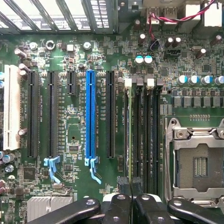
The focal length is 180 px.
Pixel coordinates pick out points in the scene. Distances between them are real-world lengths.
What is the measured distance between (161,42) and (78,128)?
13.0 cm

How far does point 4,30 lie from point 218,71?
235 millimetres

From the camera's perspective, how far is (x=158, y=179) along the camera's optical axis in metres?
0.193

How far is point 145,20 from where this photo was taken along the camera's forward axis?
0.196 meters

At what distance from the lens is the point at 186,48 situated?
0.651ft

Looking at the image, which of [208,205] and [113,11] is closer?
[113,11]

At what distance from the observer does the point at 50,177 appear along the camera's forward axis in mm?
200

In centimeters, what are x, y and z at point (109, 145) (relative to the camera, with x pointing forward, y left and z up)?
(19.3, 0.2, -3.5)

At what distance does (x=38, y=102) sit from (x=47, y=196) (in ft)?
0.333

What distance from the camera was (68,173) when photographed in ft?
0.655

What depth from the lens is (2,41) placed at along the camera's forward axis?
20.8 cm

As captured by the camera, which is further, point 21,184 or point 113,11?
point 21,184

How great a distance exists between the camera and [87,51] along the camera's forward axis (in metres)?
0.204

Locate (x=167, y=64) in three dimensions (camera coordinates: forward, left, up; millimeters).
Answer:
(199, -61, 52)

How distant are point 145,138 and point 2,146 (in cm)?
15.4

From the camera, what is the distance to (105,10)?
0.525ft

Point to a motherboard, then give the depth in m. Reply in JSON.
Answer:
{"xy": [74, 60], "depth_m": 0.204}

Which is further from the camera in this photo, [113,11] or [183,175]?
[183,175]
